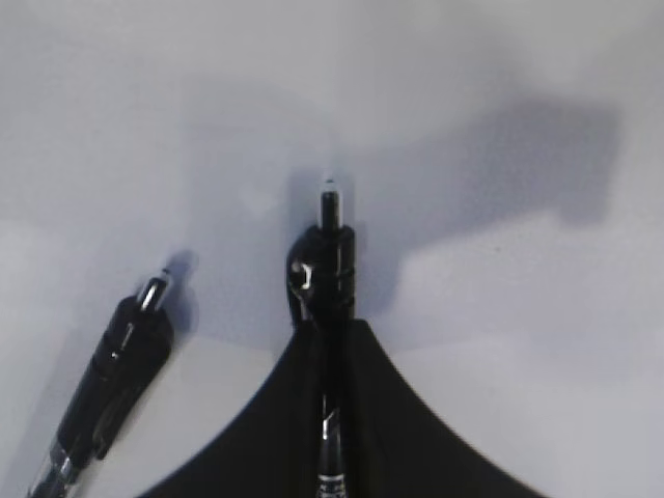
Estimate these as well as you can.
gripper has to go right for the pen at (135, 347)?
No

